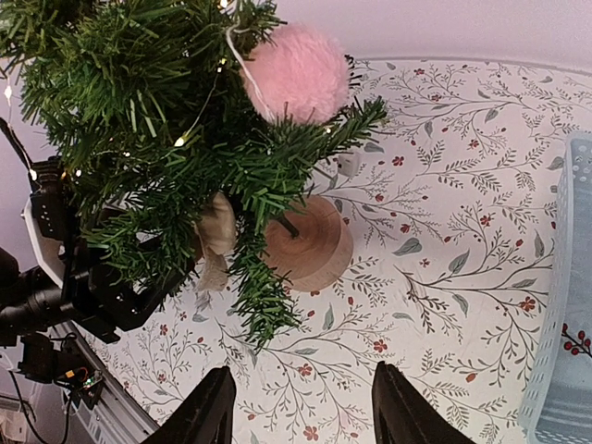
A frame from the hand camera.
If the pink fluffy ball at (299,69) were moved to the other side of the tree at (132,82), which way would it travel in the picture, left or right? -> left
To bring the camera into contact with one of the tree at (132,82) or the beige fleece bow-shaped ornament at (216,227), which needs less travel? -> the tree
A robot reported the beige fleece bow-shaped ornament at (216,227) as the more distant object compared with the pink fluffy ball at (299,69). Was that report accurate? -> yes
To set a cup down as far from the tree at (132,82) as possible, which side of the image should it go on, right or left? -> right
